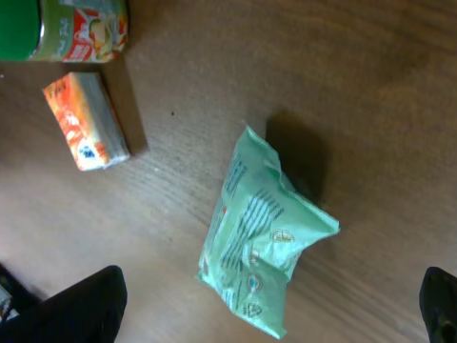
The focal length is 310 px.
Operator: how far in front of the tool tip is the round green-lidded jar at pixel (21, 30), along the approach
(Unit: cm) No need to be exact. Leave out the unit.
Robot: 12
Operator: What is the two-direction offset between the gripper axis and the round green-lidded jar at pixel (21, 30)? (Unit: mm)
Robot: left by 140 / up by 72
